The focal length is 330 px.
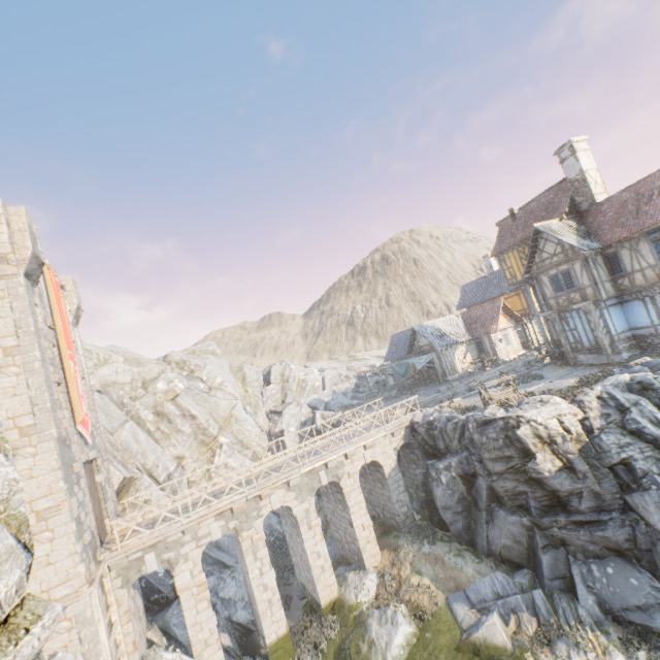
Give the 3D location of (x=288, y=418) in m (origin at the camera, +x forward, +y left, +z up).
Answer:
(36.50, 4.62, -9.75)

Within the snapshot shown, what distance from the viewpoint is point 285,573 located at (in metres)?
22.6

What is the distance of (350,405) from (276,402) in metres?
9.18

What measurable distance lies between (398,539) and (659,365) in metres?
16.2

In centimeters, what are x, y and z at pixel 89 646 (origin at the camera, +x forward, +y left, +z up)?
(1137, 829, -1089)

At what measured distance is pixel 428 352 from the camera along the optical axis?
115 feet

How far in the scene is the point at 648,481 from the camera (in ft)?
41.7

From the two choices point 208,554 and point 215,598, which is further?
point 208,554

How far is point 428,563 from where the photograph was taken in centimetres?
1745

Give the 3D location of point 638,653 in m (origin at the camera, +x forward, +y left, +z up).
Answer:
(11.18, -10.46, -10.95)

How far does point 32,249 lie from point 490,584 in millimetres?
24432

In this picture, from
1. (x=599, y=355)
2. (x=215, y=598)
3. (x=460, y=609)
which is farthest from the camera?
(x=599, y=355)

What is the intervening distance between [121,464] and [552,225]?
3357 centimetres

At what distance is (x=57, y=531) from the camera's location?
1167 centimetres

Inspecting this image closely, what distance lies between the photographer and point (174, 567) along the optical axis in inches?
587

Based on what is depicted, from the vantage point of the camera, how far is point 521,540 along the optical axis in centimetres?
1529

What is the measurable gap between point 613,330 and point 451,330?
16.3 m

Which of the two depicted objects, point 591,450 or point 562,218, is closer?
point 591,450

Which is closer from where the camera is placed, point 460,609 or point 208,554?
point 460,609

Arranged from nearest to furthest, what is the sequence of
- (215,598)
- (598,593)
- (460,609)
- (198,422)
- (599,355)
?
(598,593) → (460,609) → (215,598) → (599,355) → (198,422)

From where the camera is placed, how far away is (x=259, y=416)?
121 ft

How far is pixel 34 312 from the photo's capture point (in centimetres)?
1315

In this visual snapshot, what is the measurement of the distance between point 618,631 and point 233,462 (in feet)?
88.8
